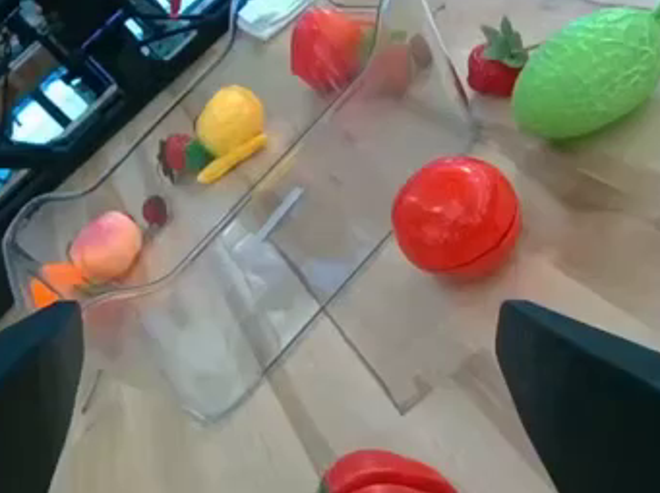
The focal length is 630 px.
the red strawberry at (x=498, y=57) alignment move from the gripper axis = Right: 12.0 cm and up: 1.9 cm.
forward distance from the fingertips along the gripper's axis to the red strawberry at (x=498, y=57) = 24.6 cm.
